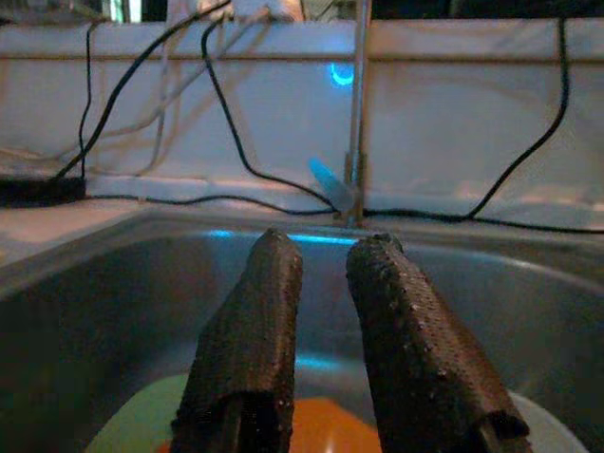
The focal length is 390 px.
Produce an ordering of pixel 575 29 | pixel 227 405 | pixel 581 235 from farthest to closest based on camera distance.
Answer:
pixel 581 235 → pixel 575 29 → pixel 227 405

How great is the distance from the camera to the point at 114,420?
35.9 cm

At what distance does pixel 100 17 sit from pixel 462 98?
47.5 cm

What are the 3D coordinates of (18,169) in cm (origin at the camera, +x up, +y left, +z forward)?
(8.7, 43.4, 57.9)

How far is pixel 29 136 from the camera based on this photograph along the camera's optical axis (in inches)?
22.15

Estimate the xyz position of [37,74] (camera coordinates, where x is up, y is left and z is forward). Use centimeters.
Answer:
(21.5, 37.3, 53.2)

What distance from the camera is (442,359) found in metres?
0.06

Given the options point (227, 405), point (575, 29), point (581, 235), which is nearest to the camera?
point (227, 405)

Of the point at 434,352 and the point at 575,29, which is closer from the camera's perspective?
the point at 434,352

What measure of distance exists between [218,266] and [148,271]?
77 mm

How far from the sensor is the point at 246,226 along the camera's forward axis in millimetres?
457

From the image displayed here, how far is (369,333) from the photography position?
81 millimetres

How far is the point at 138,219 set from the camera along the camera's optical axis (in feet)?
1.54

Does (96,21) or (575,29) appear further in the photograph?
(96,21)

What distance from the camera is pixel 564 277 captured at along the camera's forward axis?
35.4 centimetres

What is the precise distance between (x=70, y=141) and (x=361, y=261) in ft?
1.92

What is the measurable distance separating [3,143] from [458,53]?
25.75 inches

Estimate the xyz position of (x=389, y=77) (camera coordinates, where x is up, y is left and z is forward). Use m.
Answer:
(0.180, -0.106, 0.457)

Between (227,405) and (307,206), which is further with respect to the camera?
(307,206)

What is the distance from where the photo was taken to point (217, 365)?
6.1 centimetres

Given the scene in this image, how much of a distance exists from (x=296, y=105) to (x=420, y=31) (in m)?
0.16

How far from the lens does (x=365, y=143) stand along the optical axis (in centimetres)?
48.9

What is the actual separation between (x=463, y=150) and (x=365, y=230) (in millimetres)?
161
